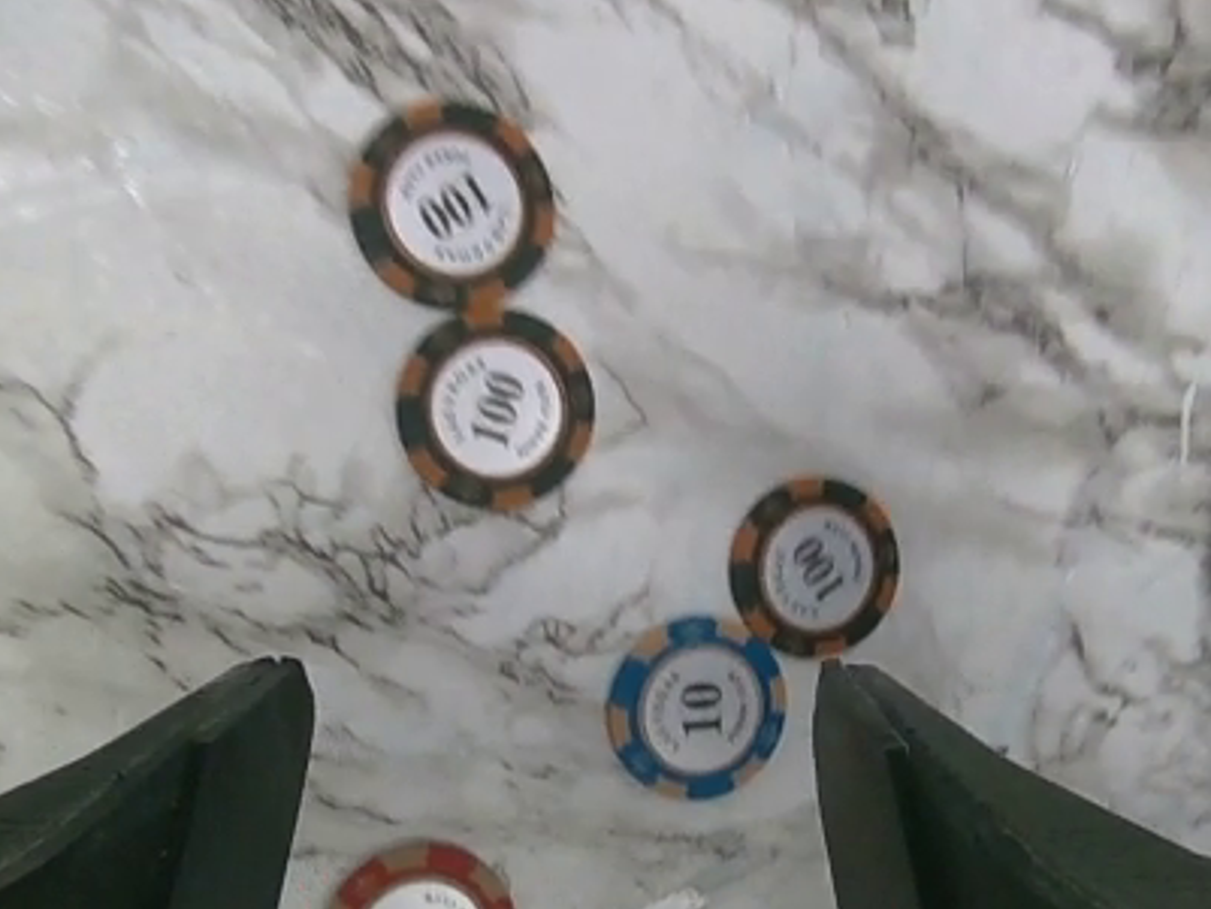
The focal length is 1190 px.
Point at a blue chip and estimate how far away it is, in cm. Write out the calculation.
Location: (699, 696)
Opposite edges: (671, 795), (720, 624)
Span in pixels = √((720 - 671)² + (795 - 624)²) = 178 px
True span ≈ 3.8 cm
Distance = focal length · true span / span in pixels = 1190 · 3.8 / 178 = 25.4 cm
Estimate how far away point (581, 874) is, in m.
0.251
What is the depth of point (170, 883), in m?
0.102
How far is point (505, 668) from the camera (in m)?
0.242
